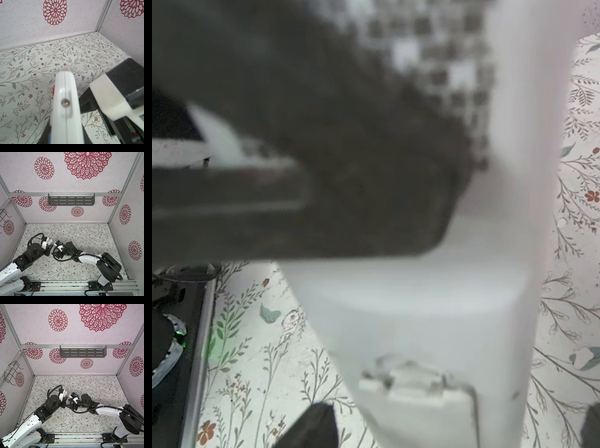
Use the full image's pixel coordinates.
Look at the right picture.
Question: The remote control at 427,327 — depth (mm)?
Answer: About 65 millimeters.

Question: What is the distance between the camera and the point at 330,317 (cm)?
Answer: Estimated at 7.2 centimeters.

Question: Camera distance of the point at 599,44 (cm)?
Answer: The camera is 46.5 centimeters from the point at 599,44.

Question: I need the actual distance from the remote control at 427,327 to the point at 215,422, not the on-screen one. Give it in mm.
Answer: Roughly 309 millimeters.

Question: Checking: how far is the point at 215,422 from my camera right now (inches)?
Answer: About 12.6 inches.

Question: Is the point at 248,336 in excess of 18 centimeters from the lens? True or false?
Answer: true

